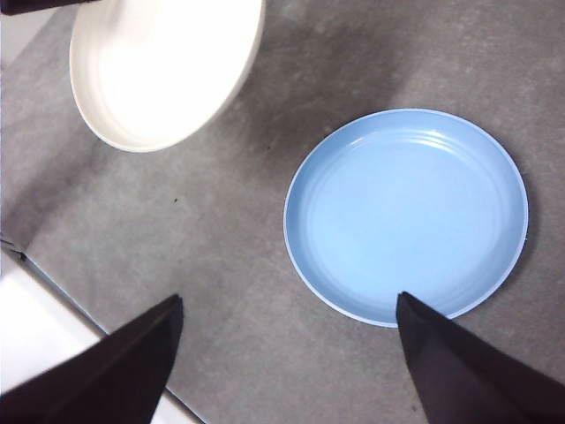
(1) With columns numbered from the left edge, is the column shift that would bring the white plate at pixel (157, 65) to the centre positive or negative?
Solution: Positive
(2) Which side edge, left or right, would the white plate at pixel (157, 65) leave the frame through if it took the shortest horizontal path out?
Solution: Left
